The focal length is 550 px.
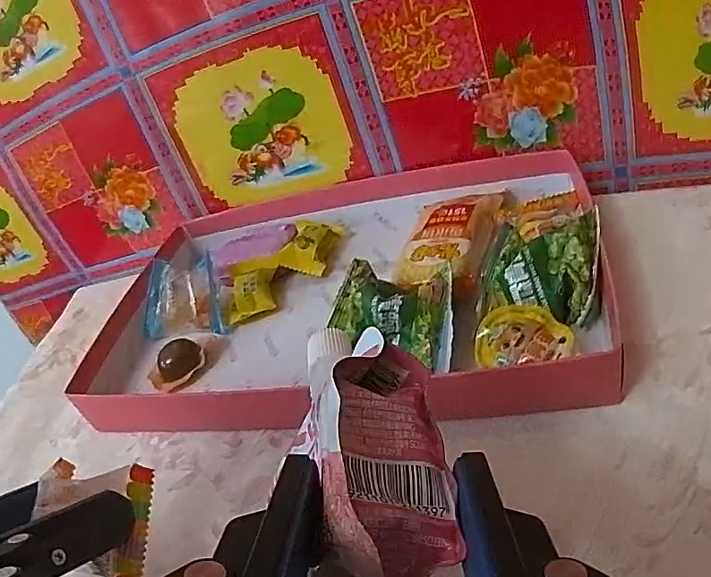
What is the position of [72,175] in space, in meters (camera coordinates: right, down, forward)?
(-0.222, -0.091, 0.384)

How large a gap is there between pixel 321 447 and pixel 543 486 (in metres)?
0.111

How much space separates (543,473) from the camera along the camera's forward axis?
0.612 ft

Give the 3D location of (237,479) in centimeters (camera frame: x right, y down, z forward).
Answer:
(-5.4, 8.5, 23.2)

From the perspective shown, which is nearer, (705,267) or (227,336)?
(705,267)

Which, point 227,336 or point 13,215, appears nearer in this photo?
point 227,336

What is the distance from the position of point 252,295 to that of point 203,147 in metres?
0.117

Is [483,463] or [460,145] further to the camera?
[460,145]

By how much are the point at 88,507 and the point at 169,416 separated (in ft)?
0.352

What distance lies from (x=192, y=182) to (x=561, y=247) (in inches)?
10.19

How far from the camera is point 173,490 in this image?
0.237m

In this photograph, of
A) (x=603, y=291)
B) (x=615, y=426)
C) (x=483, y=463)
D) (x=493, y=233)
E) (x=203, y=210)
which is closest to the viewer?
(x=483, y=463)

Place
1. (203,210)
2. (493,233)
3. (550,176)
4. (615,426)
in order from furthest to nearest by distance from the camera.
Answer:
(203,210) > (550,176) > (493,233) > (615,426)

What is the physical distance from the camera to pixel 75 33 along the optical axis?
311 mm

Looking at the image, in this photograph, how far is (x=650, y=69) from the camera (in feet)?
0.877

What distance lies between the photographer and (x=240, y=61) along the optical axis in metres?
0.315

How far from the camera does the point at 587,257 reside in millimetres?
229

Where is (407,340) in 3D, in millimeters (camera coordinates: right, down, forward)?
(23, 22, 235)

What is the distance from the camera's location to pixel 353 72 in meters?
0.309

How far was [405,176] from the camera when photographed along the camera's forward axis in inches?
13.54

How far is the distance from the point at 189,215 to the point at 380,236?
0.149 m

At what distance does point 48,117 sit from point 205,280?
0.620 feet

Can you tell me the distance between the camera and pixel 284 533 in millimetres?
84
